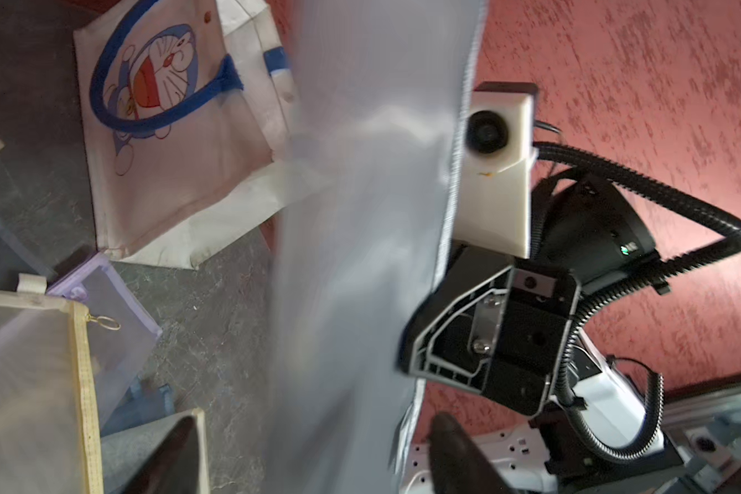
What is the projected distance from the fingertips to the canvas bag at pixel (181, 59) along the approach direction?
Options: 17.8 centimeters | 159.2 centimeters | 37.0 centimeters | 76.7 centimeters
=> 37.0 centimeters
Give the horizontal offset in the image from the fingertips to the canvas bag.
Options: right 14.5 centimeters | left 14.5 centimeters
=> left 14.5 centimeters
